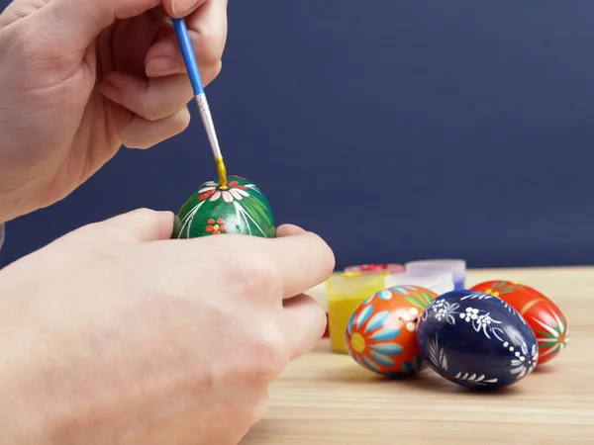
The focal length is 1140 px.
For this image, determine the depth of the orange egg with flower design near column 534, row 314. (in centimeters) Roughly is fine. 57 cm
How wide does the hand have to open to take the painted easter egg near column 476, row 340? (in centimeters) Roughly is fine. 4 cm
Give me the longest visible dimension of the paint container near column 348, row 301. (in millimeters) 46 mm
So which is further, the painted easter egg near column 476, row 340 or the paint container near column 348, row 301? the paint container
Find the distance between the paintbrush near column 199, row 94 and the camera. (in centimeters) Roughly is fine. 52 cm
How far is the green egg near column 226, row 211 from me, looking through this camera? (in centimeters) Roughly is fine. 47 cm
